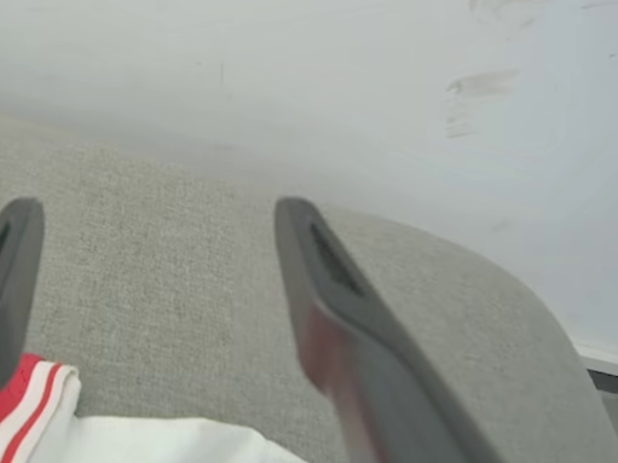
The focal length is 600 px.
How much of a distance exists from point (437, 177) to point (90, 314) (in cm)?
41.1

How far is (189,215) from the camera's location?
32.3 cm

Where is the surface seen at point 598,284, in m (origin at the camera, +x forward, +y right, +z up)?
(0.724, 0.299, -0.054)

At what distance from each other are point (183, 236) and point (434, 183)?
0.342 m

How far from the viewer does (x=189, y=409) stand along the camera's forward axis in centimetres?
24.4

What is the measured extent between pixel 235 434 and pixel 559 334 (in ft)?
0.814

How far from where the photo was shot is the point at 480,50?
1.622ft

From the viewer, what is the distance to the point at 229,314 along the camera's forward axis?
0.936ft

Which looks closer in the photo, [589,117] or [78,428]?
[78,428]

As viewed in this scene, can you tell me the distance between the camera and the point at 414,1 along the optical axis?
45.9 cm

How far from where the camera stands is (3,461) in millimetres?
188

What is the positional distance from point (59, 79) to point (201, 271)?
11.25 inches

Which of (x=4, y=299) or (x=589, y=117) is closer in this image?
(x=4, y=299)

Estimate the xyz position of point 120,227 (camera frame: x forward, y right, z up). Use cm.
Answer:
(29.2, -9.5, 0.1)

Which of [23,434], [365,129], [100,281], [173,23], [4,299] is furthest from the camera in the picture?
[365,129]

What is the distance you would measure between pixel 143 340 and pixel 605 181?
1.627 feet

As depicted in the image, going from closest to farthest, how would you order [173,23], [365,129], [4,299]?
[4,299], [173,23], [365,129]

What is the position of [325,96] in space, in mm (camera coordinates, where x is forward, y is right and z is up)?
(515, 14, 116)

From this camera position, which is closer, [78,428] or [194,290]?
[78,428]

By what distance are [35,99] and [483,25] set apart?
374mm

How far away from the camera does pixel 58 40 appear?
0.449m

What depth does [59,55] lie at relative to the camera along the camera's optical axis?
459 mm

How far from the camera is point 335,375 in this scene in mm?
86
